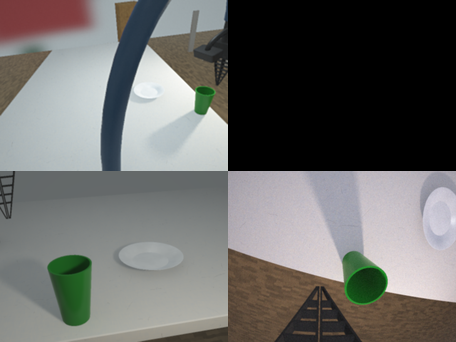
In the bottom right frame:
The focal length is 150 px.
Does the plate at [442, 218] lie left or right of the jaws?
Right, that's it.
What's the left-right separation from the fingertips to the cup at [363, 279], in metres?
Estimate: 0.086 metres right.
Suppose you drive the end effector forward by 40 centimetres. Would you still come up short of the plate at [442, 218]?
No.
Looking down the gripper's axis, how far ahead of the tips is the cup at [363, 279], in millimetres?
141 millimetres from the fingertips.
